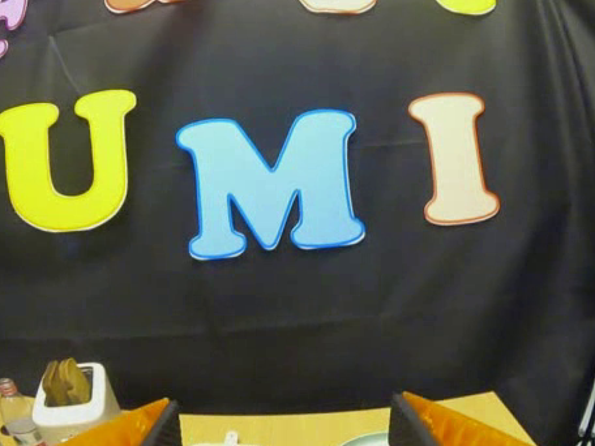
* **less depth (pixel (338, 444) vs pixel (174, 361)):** pixel (338, 444)
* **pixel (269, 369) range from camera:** 80.8 centimeters
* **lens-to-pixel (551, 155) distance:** 83.4 centimeters
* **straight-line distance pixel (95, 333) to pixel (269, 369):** 37.3 centimeters
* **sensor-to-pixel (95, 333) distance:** 78.0 centimeters
